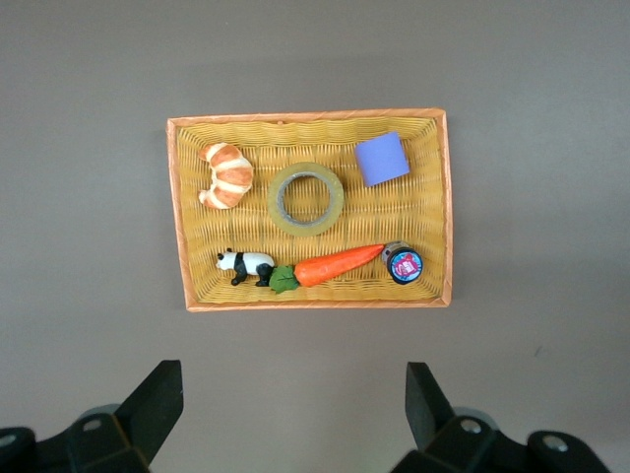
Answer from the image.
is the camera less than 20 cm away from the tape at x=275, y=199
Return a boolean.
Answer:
False
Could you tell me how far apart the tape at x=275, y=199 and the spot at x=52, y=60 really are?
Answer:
42 cm or so.
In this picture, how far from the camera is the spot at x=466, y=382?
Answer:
I'd say 64 cm.
